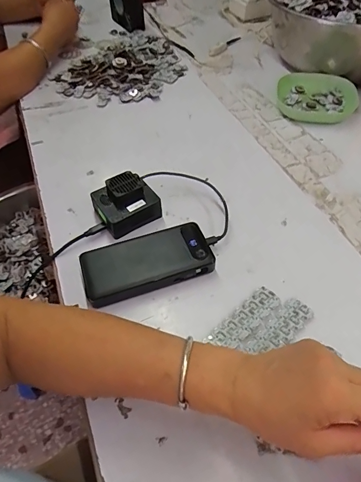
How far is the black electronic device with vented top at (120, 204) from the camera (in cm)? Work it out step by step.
Endpoints: (99, 217), (152, 190)
Physical span: about 8.3 cm
Span in the image = sqrt((152 - 99)^2 + (217 - 190)^2) = 59 px
Focal length: about 360 px
Depth = focal length * physical span / span in the image = 360 * 8.3 / 59 = 50.6 cm
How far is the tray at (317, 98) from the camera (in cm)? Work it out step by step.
Endpoints: (276, 97), (358, 100)
Physical span: about 15.8 cm
Span in the image = sqrt((358 - 276)^2 + (100 - 97)^2) = 82 px
Depth = focal length * physical span / span in the image = 360 * 15.8 / 82 = 69.4 cm
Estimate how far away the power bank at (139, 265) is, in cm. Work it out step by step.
Endpoints: (83, 284), (208, 245)
Physical span: about 16.3 cm
Span in the image = sqrt((208 - 83)^2 + (284 - 245)^2) = 131 px
Depth = focal length * physical span / span in the image = 360 * 16.3 / 131 = 44.8 cm
